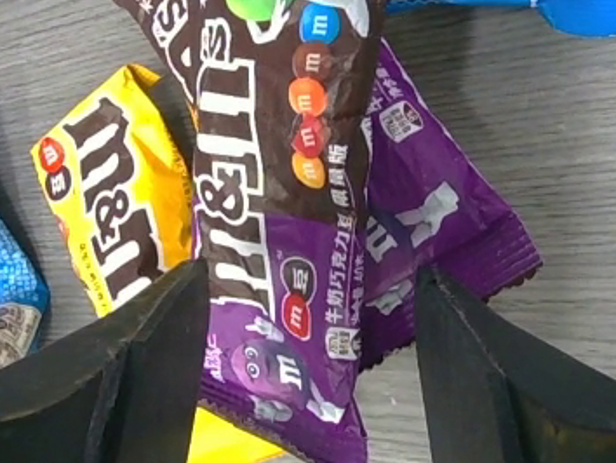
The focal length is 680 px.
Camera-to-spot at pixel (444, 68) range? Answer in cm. 18.1 cm.
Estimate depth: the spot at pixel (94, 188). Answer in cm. 21.2 cm.
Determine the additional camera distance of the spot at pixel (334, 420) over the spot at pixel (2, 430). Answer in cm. 10.5 cm.
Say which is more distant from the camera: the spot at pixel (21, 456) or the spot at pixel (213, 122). The spot at pixel (213, 122).
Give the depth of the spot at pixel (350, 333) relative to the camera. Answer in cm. 14.7 cm.
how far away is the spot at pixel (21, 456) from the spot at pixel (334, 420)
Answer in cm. 10.8 cm.
